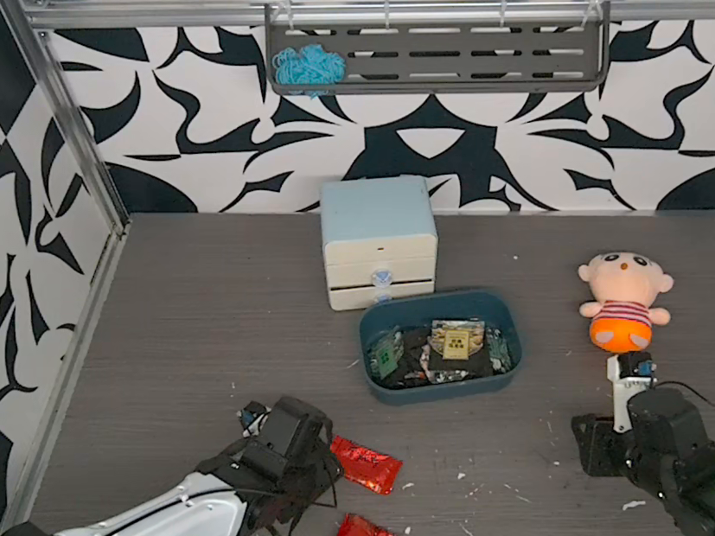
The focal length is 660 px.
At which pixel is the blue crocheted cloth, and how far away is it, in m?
(311, 67), 0.925 m
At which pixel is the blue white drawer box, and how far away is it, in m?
(381, 238), 0.984 m
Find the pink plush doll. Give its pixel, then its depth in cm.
(623, 314), 101.1 cm
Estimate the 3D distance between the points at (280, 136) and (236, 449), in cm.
60.8
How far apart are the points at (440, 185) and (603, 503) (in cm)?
61.3
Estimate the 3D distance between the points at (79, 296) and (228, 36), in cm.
53.6
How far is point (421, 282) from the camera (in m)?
1.06
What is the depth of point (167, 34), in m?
0.99
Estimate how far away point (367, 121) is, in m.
1.11
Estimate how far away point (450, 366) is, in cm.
95.7
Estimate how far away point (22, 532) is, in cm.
46.6
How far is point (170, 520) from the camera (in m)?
0.54
